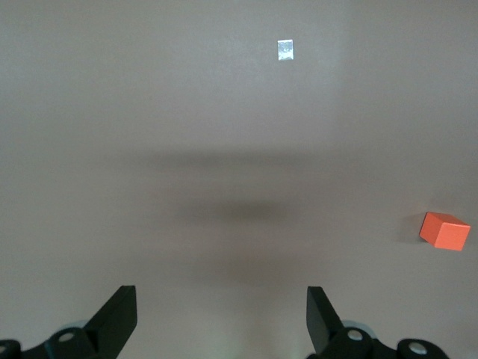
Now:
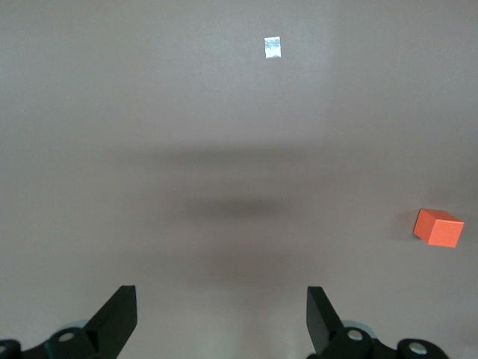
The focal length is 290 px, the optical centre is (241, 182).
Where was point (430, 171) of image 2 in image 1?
[437, 175]
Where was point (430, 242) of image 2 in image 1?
[436, 245]
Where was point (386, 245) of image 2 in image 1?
[392, 247]
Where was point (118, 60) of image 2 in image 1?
[133, 59]
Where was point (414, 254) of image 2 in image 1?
[419, 257]
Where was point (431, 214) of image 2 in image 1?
[437, 217]
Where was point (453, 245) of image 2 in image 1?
[459, 249]
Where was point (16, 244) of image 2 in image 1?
[27, 238]
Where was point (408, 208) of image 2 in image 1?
[415, 211]
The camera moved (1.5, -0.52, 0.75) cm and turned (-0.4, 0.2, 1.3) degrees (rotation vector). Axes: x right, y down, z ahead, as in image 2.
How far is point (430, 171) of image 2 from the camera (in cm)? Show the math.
Match in image 1: (437, 175)
Lens distortion: small
With the camera's turn undone = (437, 175) rotated by (0.4, -0.2, -1.3) degrees = (435, 169)
Parallax in x = 435 − 430 = 5 px, too small to triangulate
Depth ≈ 51.1 cm
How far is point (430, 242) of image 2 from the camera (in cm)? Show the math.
Match in image 1: (436, 245)
Lens distortion: small
With the camera's turn undone = (436, 245) rotated by (0.4, -0.2, -1.3) degrees = (436, 238)
Parallax in x = 436 − 430 = 6 px, too small to triangulate
Depth ≈ 49.8 cm
